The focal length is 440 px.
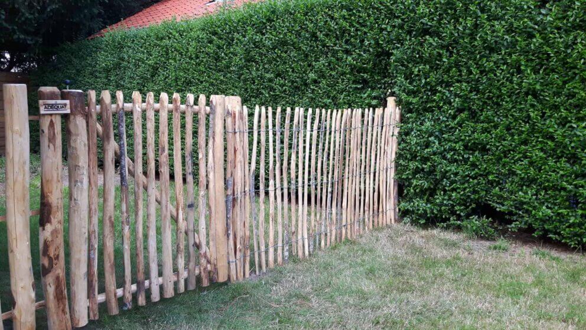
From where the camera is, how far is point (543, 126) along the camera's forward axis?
500cm

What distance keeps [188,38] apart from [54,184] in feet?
21.1

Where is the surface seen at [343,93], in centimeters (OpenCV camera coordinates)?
(74, -105, 639)

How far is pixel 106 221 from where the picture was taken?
3061mm

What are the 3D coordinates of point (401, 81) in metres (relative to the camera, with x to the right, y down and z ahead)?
(1.47, -1.12, 5.91)

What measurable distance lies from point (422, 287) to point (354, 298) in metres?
0.72

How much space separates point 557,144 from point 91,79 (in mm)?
10019

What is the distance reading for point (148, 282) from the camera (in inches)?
134

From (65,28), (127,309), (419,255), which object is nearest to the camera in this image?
(127,309)

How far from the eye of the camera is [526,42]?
5031 millimetres

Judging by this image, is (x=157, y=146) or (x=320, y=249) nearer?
(x=320, y=249)

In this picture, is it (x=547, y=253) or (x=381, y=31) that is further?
(x=381, y=31)

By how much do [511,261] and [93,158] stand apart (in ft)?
14.2

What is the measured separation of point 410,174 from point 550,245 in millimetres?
1884

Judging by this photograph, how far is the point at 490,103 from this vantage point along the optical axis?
5355 mm

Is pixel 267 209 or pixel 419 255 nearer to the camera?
pixel 419 255

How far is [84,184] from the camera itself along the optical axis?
285 centimetres

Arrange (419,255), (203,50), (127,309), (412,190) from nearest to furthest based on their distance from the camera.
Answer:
(127,309) < (419,255) < (412,190) < (203,50)

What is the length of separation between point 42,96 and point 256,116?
202 centimetres

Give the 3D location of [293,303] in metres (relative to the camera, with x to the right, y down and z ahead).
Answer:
(0.00, 1.19, 3.76)

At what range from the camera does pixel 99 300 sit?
3066 millimetres

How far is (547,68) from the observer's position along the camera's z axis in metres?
4.98

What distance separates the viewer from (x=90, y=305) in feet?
9.73
